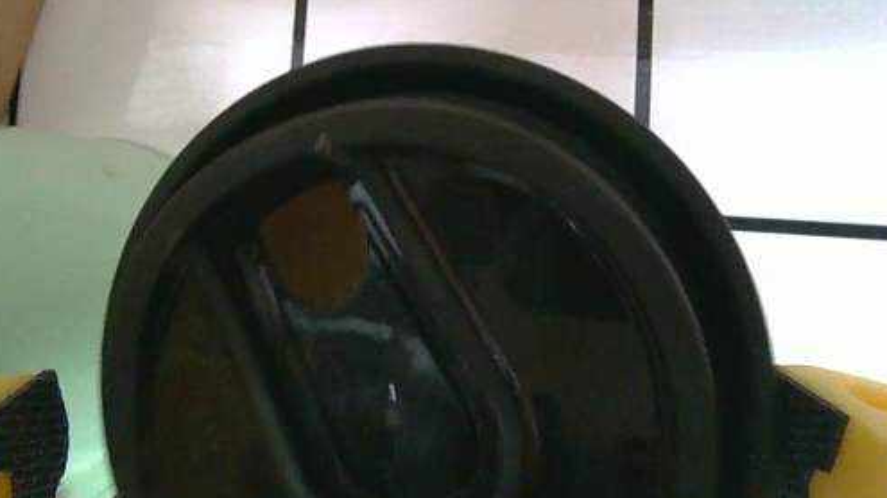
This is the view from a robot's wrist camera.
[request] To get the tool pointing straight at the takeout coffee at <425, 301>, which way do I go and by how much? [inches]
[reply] 0.1 inches to the right, then 0.9 inches up
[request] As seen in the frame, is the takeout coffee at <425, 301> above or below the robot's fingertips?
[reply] above
